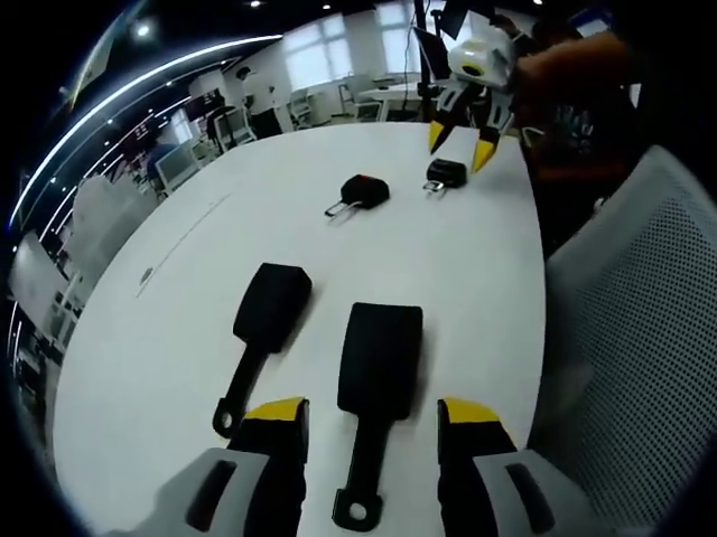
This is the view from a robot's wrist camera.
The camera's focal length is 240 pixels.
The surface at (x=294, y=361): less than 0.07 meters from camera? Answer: no
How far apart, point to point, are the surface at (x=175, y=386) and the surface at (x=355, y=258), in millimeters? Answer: 228 millimeters
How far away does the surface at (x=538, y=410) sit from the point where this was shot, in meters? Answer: 0.125 meters
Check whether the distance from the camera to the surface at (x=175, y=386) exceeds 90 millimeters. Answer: yes
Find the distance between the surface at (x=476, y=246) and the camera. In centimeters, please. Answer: 21.3 centimeters
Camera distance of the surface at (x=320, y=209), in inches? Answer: 11.3 inches
